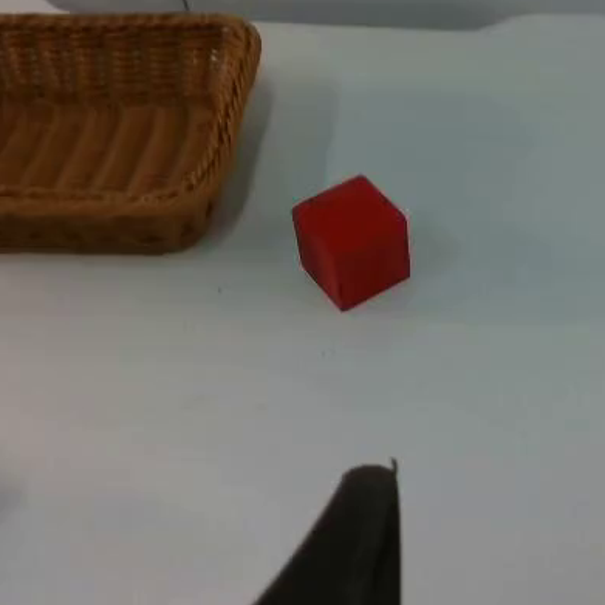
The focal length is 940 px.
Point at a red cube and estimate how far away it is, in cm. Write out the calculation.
Position in the image: (352, 242)
Opposite edges: (328, 190), (380, 293)
Size in pixels = sqrt((380 - 328)**2 + (293 - 190)**2) = 115 px
Physical size ~ 6.8 cm
Distance from the camera = focal length * physical size / size in pixels = 940 * 6.8 / 115 = 55.6 cm
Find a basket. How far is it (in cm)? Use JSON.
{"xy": [93, 206], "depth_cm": 52.6}
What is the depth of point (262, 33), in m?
0.761
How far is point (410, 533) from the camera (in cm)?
44.9
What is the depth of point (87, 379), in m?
0.519
